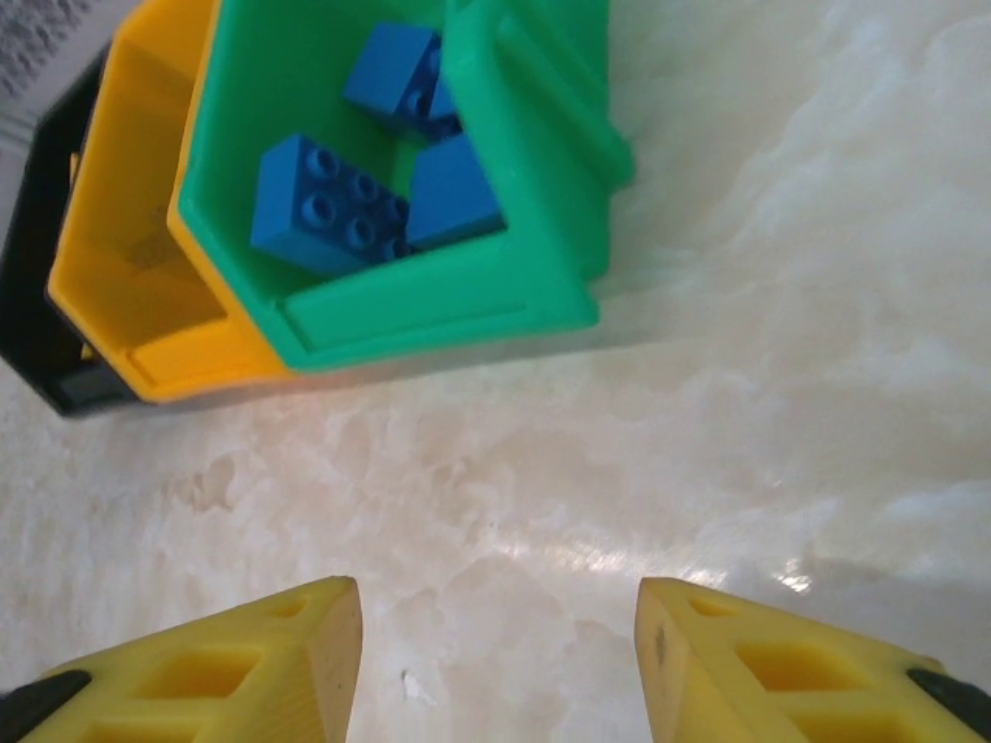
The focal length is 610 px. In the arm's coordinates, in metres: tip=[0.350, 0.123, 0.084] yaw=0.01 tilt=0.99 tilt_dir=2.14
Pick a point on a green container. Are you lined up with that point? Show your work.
Green container: pixel (524, 61)
Spot straight below the gripper: (689, 599)
Error right in the picture ≈ 0.005 m (measured parallel to the ground, though from here the point appears left of the landing spot)
Error up in the picture ≈ 0.109 m
Picture right, in the arm's axes = (cos(yaw), sin(yaw)) = (cos(0.01), sin(0.01)) = (1.000, 0.010)
Picture up, in the arm's axes = (-sin(yaw), cos(yaw)) = (-0.010, 1.000)
Move = error right * picture right + error up * picture up = 0.005 * (1.000, 0.010) + 0.109 * (-0.010, 1.000) = (0.004, 0.109) m
Goal = tip + move = (0.350, 0.123) + (0.004, 0.109) = (0.354, 0.232) m
Distance to move = sqrt(0.004^2 + 0.109^2) = 0.109 m
Lined up (within 0.02 m)? 0.109 >= 0.02, so no
